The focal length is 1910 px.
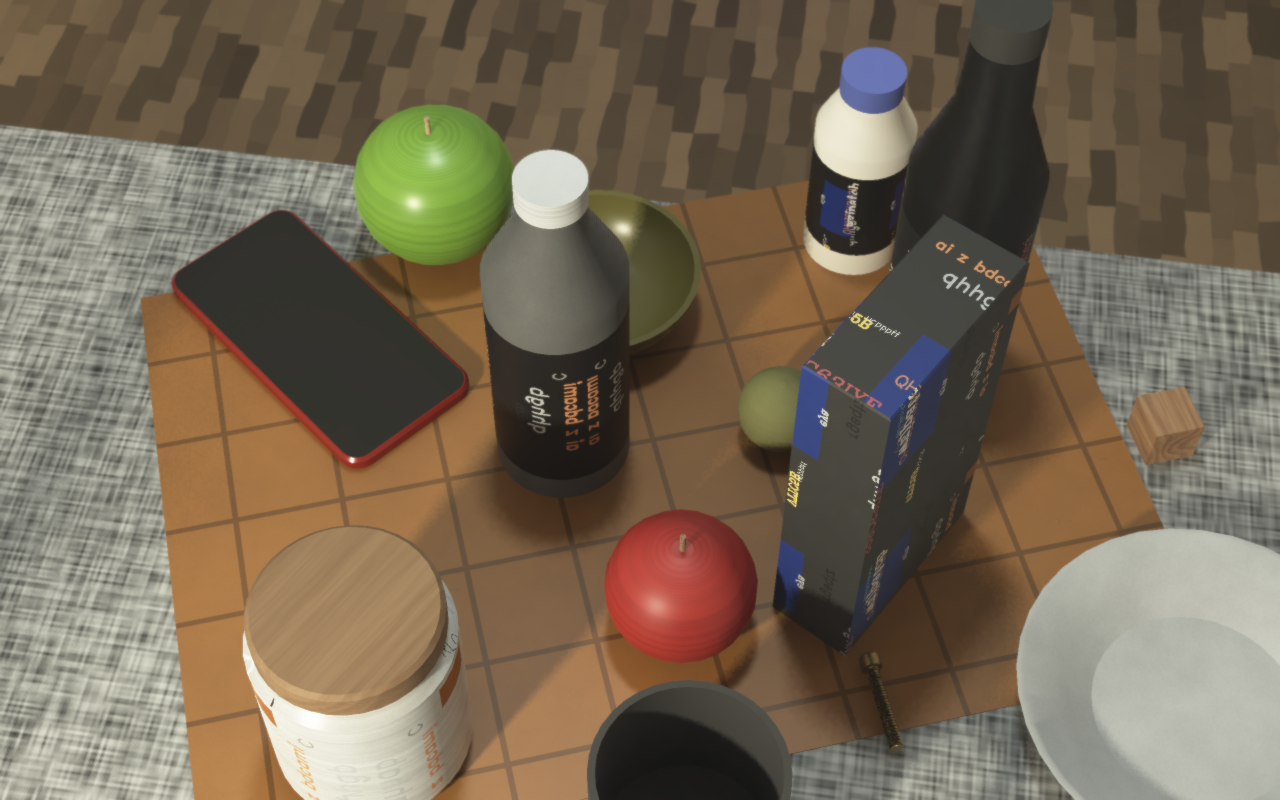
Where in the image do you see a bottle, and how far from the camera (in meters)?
(557, 333), 0.782 meters

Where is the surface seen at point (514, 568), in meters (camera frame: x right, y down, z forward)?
(-0.056, 0.076, 0.861)

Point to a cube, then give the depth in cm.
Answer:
(1165, 425), 88.0 cm

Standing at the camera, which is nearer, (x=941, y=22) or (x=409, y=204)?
(x=409, y=204)

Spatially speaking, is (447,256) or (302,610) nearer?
(302,610)

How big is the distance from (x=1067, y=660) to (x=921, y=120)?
1207 millimetres

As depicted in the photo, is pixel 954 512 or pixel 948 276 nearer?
pixel 948 276

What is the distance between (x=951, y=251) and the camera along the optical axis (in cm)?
73.5

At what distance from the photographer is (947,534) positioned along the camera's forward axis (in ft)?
2.863

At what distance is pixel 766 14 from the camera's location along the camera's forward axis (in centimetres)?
204.8

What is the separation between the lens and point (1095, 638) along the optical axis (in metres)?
0.834

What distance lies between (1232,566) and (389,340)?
1.326ft

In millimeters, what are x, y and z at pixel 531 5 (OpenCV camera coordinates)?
(-116, -423, 2054)

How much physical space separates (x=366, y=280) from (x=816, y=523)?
11.49 inches

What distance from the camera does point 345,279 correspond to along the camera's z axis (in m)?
0.947

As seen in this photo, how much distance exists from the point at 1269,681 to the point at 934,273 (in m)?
0.252

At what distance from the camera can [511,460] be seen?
87.6cm

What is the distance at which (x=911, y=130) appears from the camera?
2.951 ft

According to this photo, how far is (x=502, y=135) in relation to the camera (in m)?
1.944
